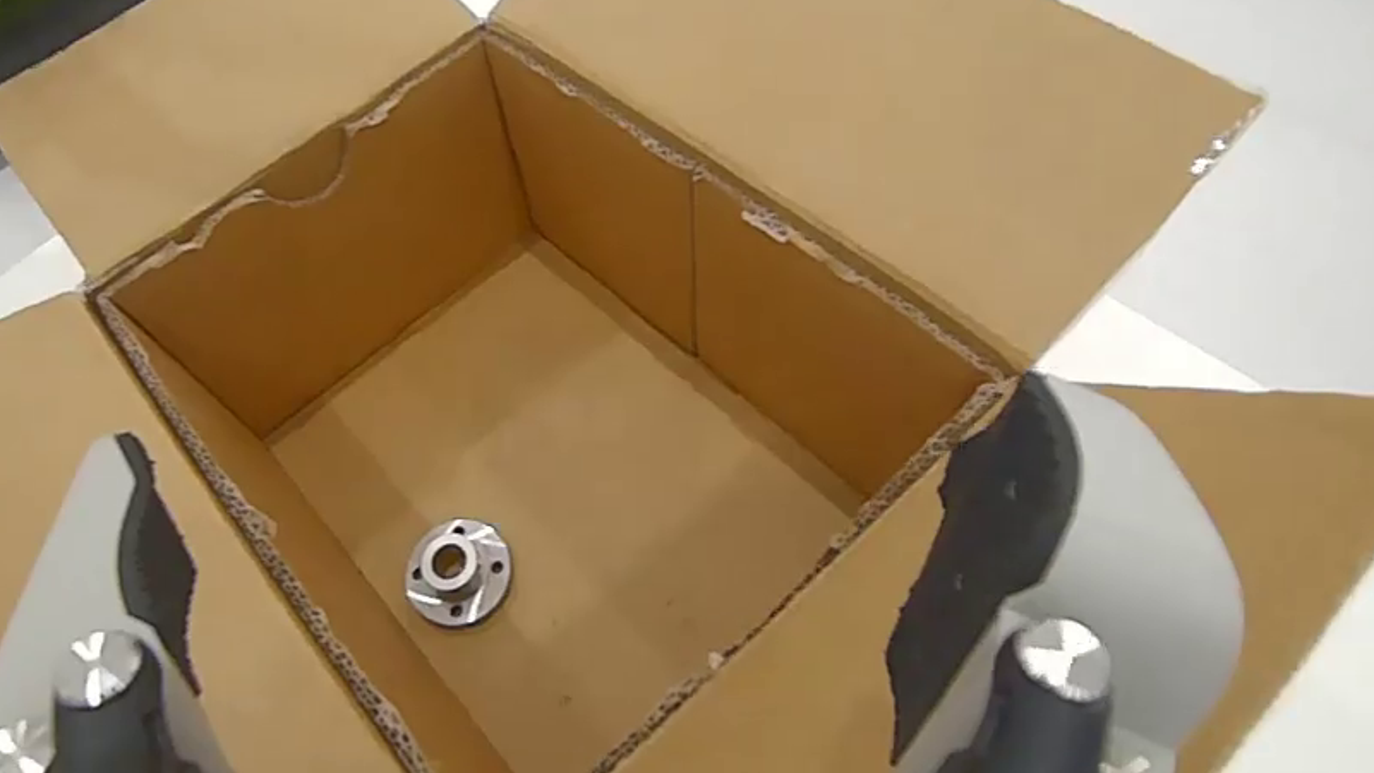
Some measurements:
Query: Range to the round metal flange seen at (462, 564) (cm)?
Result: 43.0 cm
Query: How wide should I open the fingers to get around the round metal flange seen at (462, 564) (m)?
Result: 0.055 m
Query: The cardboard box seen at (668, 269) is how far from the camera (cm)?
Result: 42.3 cm
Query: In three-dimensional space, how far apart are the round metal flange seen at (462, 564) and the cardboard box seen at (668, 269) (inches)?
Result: 7.4 in
